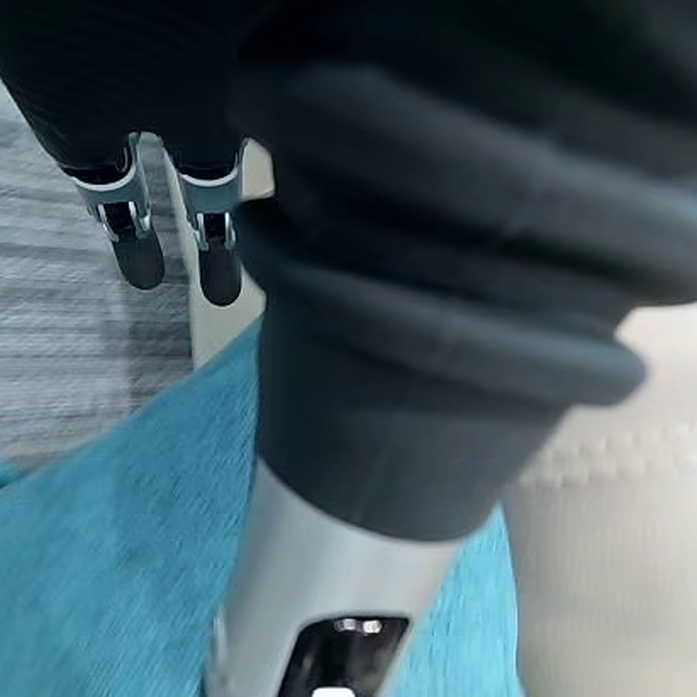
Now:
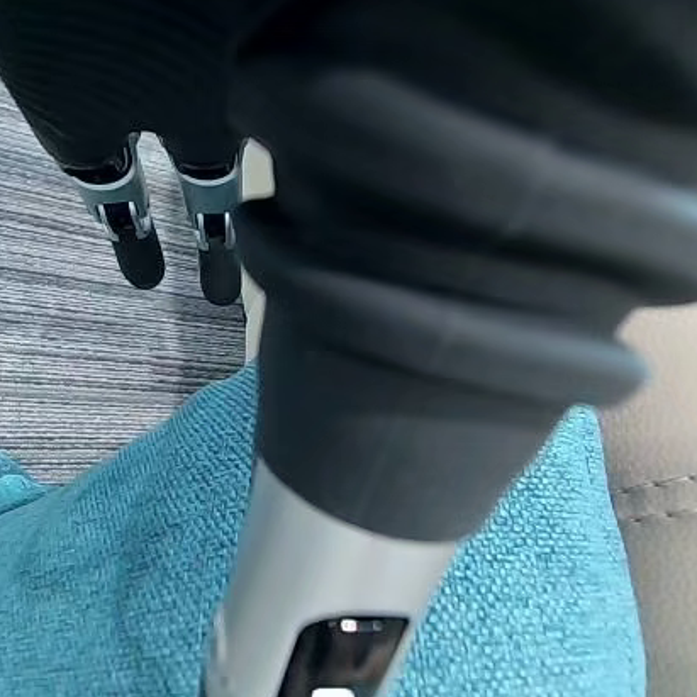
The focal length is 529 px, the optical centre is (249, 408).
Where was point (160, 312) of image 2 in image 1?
[105, 275]
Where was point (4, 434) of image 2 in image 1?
out of view
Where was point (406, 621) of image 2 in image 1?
on the gripper
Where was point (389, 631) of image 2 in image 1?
on the gripper
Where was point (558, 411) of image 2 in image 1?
on the gripper
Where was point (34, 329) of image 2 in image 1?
out of view
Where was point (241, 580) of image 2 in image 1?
on the gripper
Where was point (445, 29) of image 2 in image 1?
on the gripper
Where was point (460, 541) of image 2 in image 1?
on the gripper
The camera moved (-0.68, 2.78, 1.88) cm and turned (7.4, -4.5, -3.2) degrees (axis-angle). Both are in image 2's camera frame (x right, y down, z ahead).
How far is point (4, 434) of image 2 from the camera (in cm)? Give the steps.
Same point in image 1: out of view, so can't triangulate
Estimated depth ≈ 42.1 cm
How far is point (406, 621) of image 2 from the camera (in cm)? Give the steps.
Same point in image 1: it moves with the camera, so can't triangulate
Estimated depth ≈ 6.6 cm
